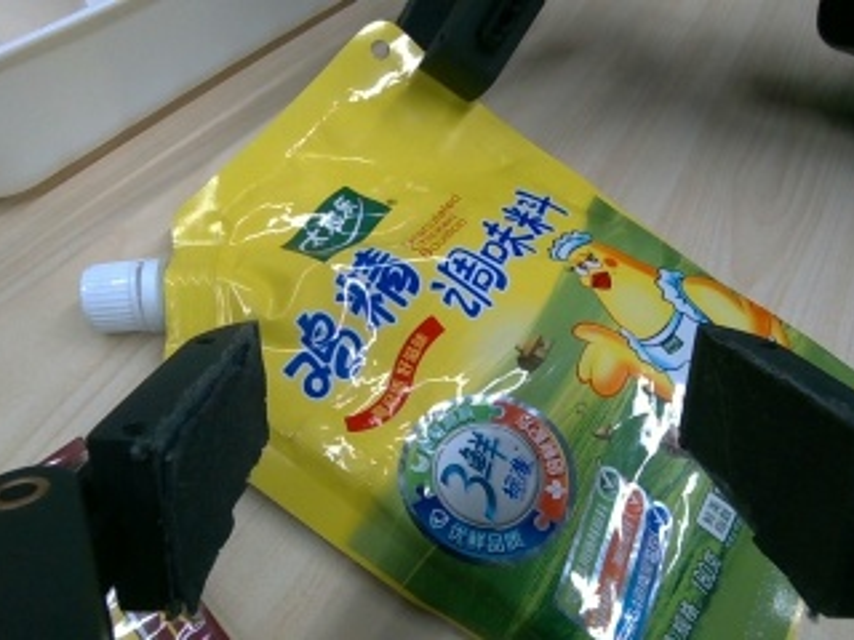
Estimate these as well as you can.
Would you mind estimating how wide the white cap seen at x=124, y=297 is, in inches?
Probably around 0.8 inches.
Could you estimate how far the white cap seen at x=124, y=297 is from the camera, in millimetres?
The camera is 157 millimetres from the white cap seen at x=124, y=297.
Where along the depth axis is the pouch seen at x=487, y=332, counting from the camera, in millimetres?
Roughly 162 millimetres from the viewpoint.
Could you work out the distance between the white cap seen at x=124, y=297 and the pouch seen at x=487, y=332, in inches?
About 3.9 inches.
